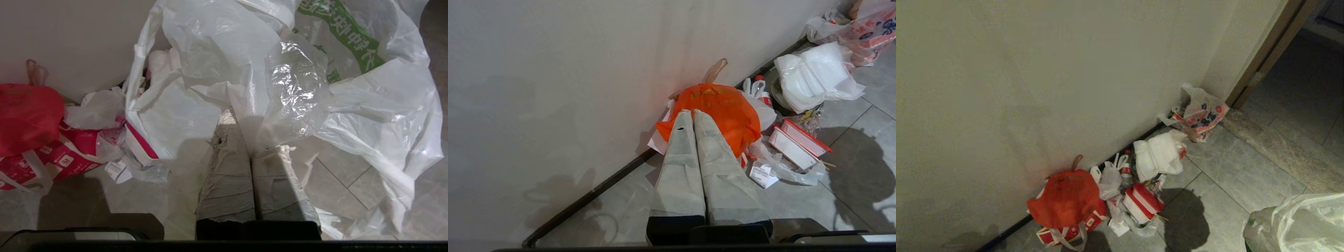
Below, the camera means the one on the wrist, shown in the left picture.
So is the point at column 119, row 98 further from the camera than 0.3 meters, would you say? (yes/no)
Yes.
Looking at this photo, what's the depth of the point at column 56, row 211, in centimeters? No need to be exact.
Roughly 73 centimeters.
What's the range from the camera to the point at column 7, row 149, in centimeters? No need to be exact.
53 centimeters, roughly.
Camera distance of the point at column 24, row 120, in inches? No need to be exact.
Roughly 21 inches from the viewpoint.
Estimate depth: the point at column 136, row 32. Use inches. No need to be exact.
Approximately 30 inches.
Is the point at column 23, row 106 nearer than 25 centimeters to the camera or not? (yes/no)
No.
